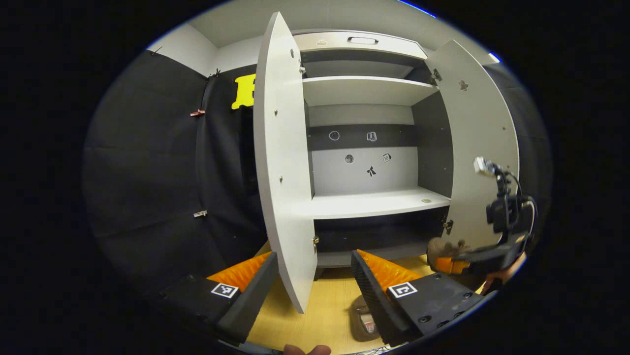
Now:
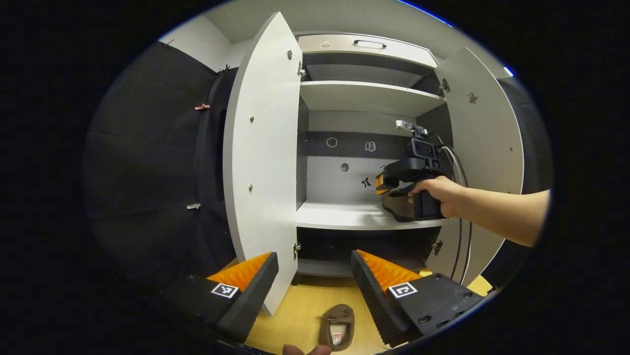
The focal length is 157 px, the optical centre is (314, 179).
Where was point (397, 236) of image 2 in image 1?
[409, 220]
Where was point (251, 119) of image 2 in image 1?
[275, 113]
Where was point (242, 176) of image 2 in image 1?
[274, 168]
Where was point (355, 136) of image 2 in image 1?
[355, 128]
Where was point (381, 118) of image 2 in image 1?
[379, 109]
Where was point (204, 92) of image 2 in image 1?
[198, 98]
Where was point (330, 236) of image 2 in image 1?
[343, 228]
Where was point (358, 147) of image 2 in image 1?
[360, 138]
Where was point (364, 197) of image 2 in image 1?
[371, 186]
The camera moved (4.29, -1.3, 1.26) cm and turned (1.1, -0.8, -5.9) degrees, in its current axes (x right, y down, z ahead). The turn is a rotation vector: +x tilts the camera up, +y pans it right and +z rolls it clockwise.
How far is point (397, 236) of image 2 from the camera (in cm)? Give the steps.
Match in image 1: (409, 220)
Lens distortion: too large to triangulate
Depth ≈ 62.8 cm
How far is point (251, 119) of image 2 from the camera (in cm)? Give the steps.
Match in image 1: (275, 113)
Lens distortion: too large to triangulate
Depth ≈ 18.2 cm
